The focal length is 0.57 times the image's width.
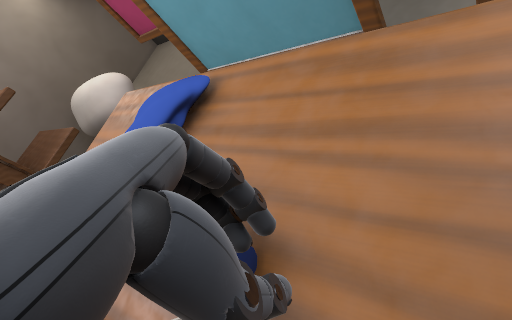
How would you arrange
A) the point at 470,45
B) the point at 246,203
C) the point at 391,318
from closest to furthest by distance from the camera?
1. the point at 246,203
2. the point at 391,318
3. the point at 470,45

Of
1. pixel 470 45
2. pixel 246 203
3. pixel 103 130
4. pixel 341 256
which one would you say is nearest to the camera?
pixel 246 203

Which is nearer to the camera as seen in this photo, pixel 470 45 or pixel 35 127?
pixel 470 45

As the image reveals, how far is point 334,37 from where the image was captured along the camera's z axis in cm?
144.3

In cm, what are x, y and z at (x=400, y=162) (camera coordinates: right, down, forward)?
(13.6, 0.2, 28.0)

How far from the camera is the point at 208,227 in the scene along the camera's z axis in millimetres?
93

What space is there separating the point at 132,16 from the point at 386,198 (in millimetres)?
2536

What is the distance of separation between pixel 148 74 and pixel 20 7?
3.844ft

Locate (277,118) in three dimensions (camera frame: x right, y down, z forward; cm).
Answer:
(3.0, -5.8, 41.3)

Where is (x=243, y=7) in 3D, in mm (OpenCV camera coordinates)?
(-62, -761, 1484)

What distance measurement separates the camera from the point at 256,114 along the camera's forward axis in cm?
44.5

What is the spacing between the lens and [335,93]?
0.376m

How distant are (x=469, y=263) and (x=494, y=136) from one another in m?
0.109

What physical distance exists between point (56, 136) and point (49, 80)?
117.5 cm

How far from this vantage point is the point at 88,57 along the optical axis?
9.993 feet

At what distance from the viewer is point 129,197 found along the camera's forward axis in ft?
0.261

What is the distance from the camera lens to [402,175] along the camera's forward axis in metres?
0.272

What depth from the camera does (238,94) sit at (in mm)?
503

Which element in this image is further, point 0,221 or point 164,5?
point 164,5

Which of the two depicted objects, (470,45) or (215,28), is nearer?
(470,45)

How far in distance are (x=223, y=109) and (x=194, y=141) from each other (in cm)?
37.1

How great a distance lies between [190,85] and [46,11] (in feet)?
10.226

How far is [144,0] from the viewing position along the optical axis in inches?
66.14
